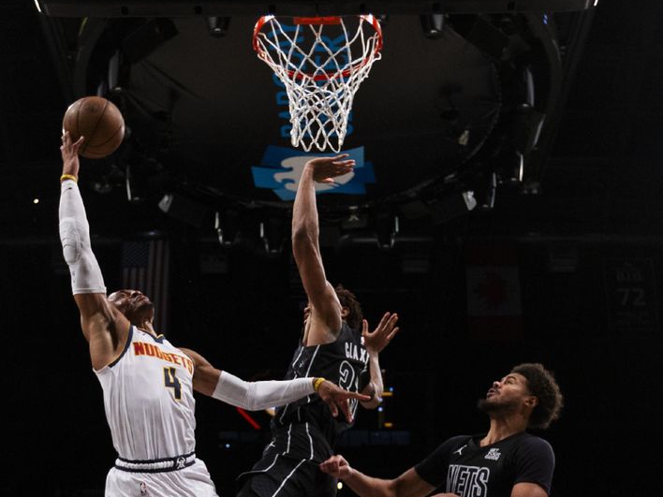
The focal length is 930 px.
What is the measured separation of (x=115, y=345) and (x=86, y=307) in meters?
0.20

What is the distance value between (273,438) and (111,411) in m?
0.76

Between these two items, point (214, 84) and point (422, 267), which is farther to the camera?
point (422, 267)

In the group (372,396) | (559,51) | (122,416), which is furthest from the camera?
(559,51)

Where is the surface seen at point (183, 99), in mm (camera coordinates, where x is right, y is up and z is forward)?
(-1181, 1185, 7347)

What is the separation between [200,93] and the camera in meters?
7.29

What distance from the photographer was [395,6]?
419 centimetres

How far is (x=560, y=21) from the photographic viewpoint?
737 cm

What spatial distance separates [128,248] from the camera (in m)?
10.6

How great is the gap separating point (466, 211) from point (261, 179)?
190 centimetres

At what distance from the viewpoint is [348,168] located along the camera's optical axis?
4.23 meters

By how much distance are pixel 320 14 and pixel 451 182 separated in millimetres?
4527

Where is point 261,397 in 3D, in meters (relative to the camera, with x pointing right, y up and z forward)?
(-0.29, -0.62, 3.86)

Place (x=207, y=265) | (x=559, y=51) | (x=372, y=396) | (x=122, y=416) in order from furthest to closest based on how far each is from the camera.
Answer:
1. (x=207, y=265)
2. (x=559, y=51)
3. (x=372, y=396)
4. (x=122, y=416)

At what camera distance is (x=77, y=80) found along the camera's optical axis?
6.49m

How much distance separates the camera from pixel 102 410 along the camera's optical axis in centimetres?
1281

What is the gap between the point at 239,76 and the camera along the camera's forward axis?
707 centimetres

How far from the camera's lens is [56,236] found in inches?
482

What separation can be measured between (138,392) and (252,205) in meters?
5.61

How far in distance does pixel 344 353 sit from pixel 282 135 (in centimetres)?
399

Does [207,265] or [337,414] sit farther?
[207,265]

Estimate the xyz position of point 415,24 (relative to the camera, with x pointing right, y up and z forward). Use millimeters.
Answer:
(587, 1570, 6502)

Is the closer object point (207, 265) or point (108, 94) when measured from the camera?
point (108, 94)
